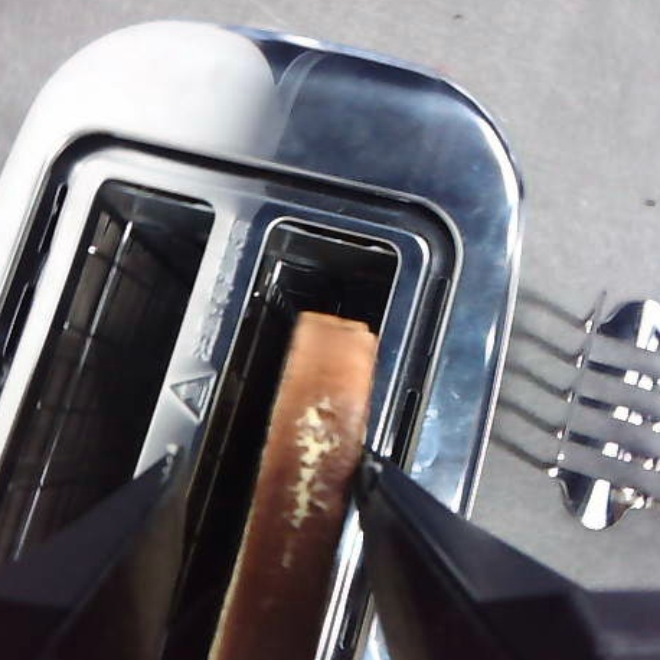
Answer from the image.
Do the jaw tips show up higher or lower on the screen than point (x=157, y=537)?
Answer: higher
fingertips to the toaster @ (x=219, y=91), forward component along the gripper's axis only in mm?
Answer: 90 millimetres
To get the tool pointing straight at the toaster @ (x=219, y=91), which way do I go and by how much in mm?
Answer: 15 millimetres left and 72 millimetres up
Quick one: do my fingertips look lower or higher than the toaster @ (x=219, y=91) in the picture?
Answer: lower
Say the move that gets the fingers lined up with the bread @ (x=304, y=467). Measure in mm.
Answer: 6 millimetres right and 6 millimetres up
